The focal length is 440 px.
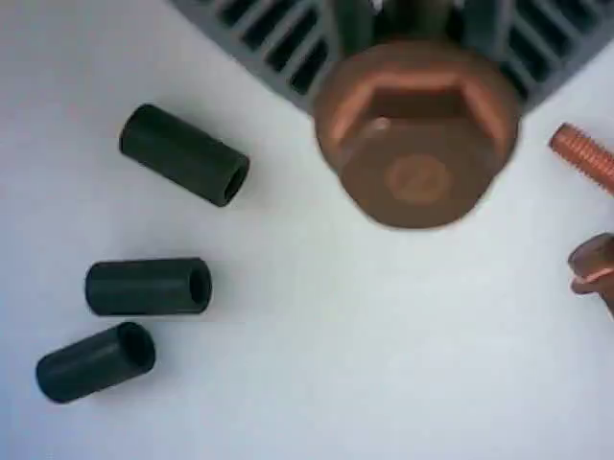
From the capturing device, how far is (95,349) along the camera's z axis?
8.07 inches

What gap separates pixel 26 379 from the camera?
0.721 feet

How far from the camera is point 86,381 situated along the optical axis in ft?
0.67

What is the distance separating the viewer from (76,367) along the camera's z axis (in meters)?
0.20

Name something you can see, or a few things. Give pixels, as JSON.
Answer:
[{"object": "bolt", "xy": [419, 144]}]

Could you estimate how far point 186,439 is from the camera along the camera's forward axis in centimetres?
23.3
